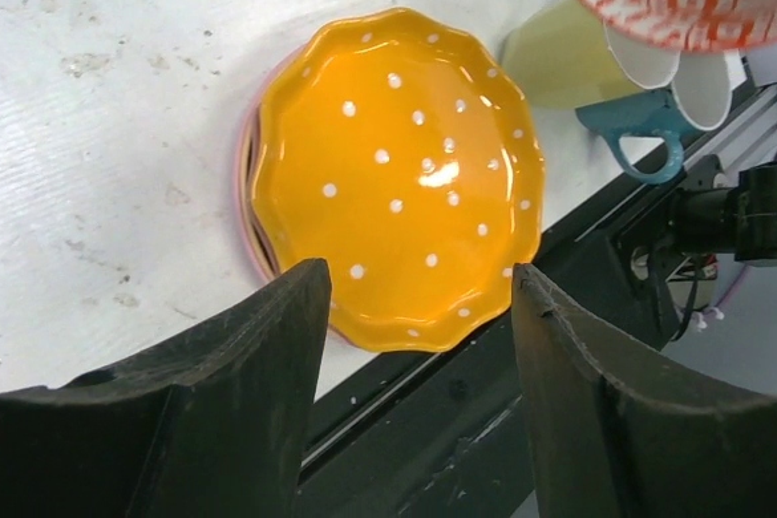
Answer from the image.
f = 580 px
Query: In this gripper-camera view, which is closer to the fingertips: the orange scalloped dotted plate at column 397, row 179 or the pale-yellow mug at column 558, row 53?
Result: The orange scalloped dotted plate.
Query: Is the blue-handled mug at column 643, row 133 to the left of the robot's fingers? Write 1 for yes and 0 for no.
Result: 0
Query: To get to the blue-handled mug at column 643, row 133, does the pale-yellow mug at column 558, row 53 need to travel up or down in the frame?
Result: Down.
